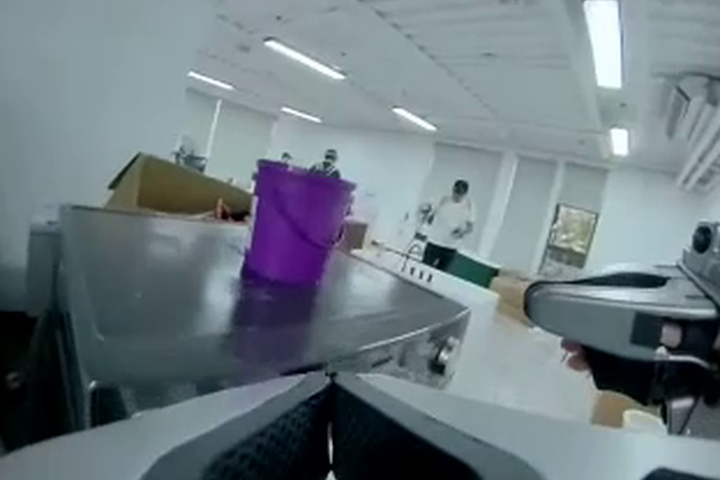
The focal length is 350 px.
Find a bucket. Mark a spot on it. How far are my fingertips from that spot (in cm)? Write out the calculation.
Where the fingertips would meet: pixel (349, 357), depth: about 11.0 cm
Bucket: pixel (296, 225), depth: about 49.6 cm
Ahead = object depth - fingertip depth = 49.6 - 11.0 = 38.6 cm
Right of the fingertips: about -5.0 cm
Down from the fingertips: about -1.5 cm
Total distance = sqrt(ahead^2 + right^2 + down^2) = sqrt(38.6^2 + (-5.0)^2 + (-1.5)^2) = 39.0 cm
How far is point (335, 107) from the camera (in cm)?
524.7
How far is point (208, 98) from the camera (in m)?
5.207
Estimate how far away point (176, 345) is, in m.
0.272
